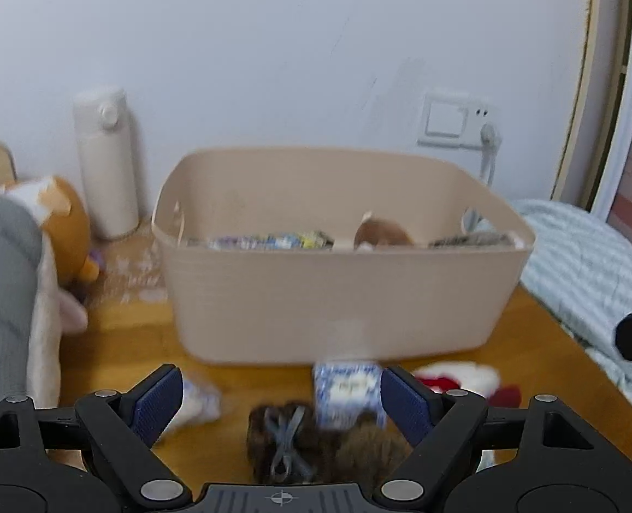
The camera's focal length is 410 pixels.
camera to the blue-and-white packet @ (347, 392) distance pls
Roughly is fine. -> 28 cm
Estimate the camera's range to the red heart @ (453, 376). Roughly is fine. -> 26 cm
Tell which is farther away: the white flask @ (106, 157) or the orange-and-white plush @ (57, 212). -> the white flask
